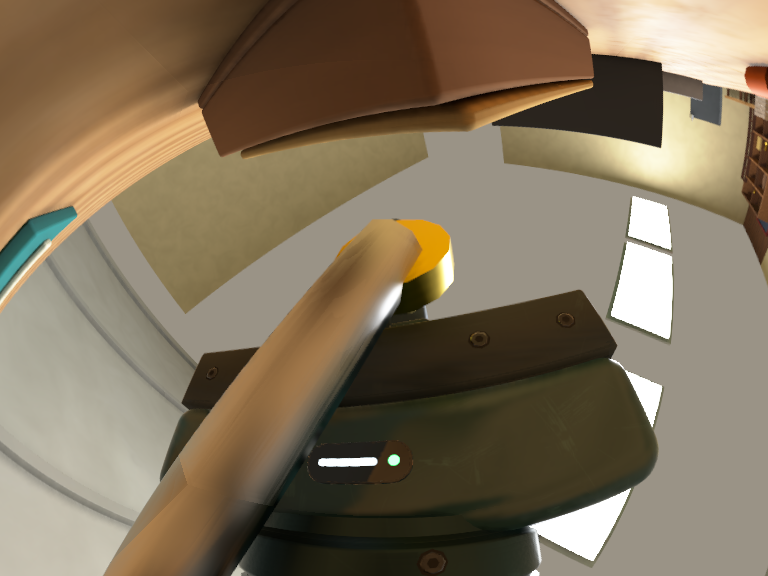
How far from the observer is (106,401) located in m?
0.84

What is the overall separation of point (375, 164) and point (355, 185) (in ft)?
2.89

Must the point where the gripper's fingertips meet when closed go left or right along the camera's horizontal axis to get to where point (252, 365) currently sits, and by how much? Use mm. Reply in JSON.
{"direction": "left", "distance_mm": 21}

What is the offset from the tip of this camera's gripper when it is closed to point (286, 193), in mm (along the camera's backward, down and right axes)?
(-5804, -2064, -2158)

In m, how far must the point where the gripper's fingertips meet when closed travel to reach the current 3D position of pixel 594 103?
0.42

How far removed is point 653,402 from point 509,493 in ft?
10.22

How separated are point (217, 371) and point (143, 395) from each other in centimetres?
194.0

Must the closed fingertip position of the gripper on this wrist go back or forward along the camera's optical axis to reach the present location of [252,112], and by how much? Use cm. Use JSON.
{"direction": "back", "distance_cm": 8.1}

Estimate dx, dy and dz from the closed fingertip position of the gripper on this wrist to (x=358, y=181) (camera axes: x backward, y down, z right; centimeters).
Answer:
(-704.1, -274.1, -66.5)

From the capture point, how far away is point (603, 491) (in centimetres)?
2.9

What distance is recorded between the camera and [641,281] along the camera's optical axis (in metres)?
2.72

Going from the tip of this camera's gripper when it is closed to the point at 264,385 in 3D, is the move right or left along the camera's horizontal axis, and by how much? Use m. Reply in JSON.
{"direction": "left", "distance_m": 0.018}

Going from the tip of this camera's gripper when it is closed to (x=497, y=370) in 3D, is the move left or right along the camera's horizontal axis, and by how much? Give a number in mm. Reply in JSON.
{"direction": "right", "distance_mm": 20}

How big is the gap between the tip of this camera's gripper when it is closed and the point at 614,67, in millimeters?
432

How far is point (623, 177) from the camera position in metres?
4.64

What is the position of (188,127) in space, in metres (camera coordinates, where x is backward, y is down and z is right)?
(-0.163, -0.122, -0.149)

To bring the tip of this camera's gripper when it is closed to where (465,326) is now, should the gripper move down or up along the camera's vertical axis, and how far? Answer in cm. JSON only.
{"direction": "down", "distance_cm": 3.5}

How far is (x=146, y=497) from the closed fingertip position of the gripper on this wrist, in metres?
1.35

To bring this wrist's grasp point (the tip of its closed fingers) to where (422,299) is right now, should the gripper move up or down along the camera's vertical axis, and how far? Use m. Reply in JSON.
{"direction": "down", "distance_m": 0.029}

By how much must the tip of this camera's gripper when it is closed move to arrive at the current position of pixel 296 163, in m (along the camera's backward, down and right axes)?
(-5.709, -2.741, -1.947)
